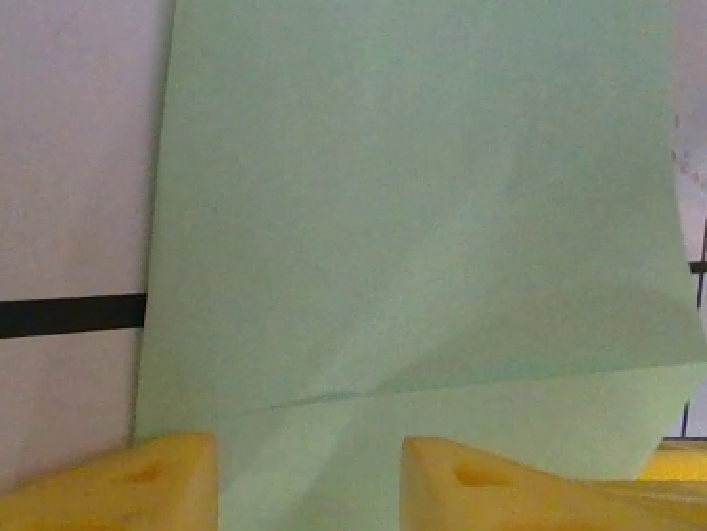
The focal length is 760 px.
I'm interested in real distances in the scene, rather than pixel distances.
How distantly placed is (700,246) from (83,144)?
213 mm

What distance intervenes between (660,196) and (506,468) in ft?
0.491

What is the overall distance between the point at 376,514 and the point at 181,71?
7.9 centimetres

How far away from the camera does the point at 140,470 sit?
0.082 meters

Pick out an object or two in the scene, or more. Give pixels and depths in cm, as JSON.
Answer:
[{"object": "paper", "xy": [412, 115], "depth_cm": 12.3}]

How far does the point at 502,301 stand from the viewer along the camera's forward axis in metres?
0.154

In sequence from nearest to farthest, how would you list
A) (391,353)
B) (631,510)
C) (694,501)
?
(631,510) → (694,501) → (391,353)

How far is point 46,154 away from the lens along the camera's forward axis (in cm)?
7.7

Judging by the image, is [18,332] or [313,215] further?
[313,215]

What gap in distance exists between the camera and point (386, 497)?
13.0 cm

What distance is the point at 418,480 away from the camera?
0.274 feet

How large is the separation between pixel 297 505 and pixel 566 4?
112 millimetres

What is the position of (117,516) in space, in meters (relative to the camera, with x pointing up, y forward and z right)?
(-0.023, 0.071, -0.022)

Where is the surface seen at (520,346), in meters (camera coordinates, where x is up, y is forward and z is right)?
(-0.016, 0.161, 0.034)

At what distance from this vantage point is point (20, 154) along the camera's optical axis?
75mm

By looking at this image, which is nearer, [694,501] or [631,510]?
[631,510]

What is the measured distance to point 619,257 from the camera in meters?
0.196

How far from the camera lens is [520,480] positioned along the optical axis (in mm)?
81
